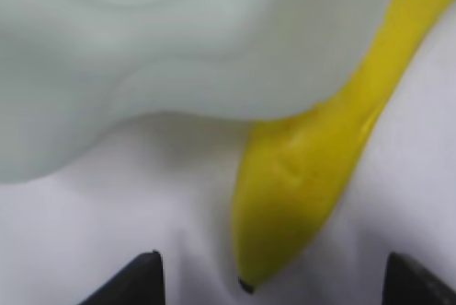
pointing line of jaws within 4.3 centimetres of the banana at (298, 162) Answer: Yes.
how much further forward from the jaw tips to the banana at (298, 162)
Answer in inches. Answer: 0.9
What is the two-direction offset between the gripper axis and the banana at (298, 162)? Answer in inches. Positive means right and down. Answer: (0.3, -1.0)
